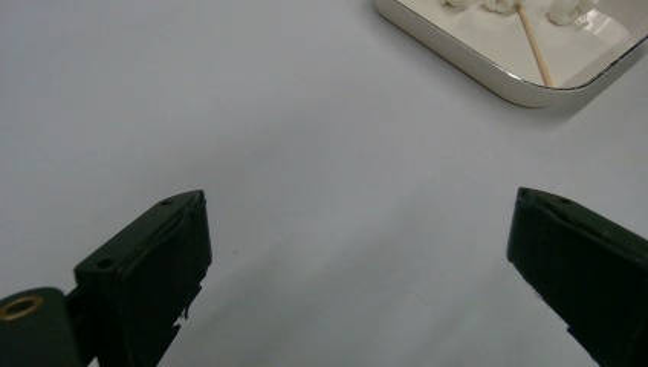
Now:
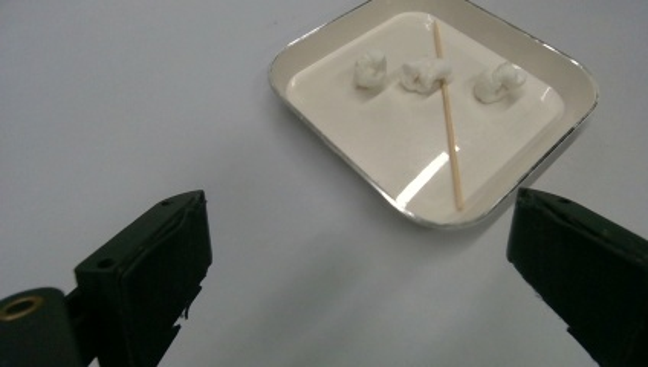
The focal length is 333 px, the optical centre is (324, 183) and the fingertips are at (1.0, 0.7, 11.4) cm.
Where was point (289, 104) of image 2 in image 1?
[390, 3]
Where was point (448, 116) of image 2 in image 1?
[528, 29]
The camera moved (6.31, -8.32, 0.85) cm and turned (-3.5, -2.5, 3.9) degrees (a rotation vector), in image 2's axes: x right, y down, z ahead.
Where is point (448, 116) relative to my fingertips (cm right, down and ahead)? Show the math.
In image 1: (528, 29)
Lens distortion: small
With the camera's turn undone = (528, 29) rotated by (3.5, 2.5, -3.9) degrees = (543, -16)
Shift in y = -16 − 116 = -132 px
Pixels from centre = -16 − 183 = -199 px
Depth = (focal length × move down − pixels from centre × move ahead) / shift = (333 × (-8.32) − (-199) × 0.85) / (-132) = (-2770.56 − (-169.15)) / (-132) = -2601.41 / (-132) = 19.7 cm
Right of the camera = (x − centre x) × depth / focal length = (448 − 324) × 19.7 / 333 = 7.3 cm
Down from the camera = (y − centre y) × depth / focal length = (116 − 183) × 19.7 / 333 = -4.0 cm
From the fingertips = (right, down, depth) − fingertips = (7.3, -4.0, 19.7) − (1.0, 0.7, 11.4) = (6.3, -4.7, 8.3) cm
Would the fingertips close on that exact spot? no
